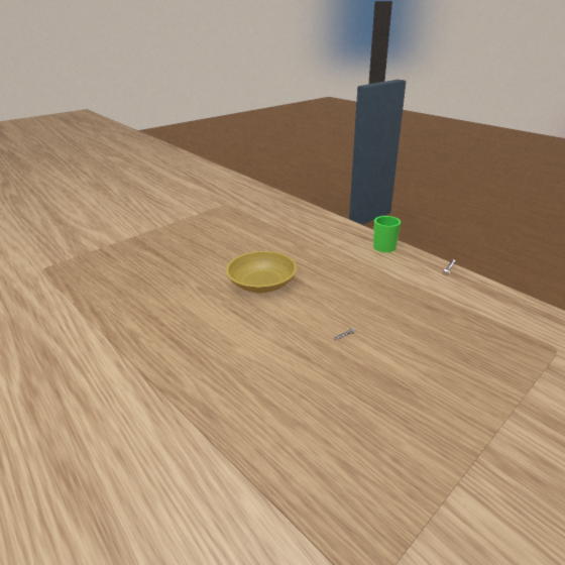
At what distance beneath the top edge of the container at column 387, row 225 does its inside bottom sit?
37 millimeters
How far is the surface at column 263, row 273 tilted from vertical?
88 deg
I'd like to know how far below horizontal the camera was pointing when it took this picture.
32 deg
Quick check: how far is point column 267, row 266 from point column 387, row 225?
182 millimeters
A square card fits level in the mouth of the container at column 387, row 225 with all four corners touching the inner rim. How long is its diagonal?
29 millimeters
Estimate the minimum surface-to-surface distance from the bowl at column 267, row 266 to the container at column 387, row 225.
130 millimeters
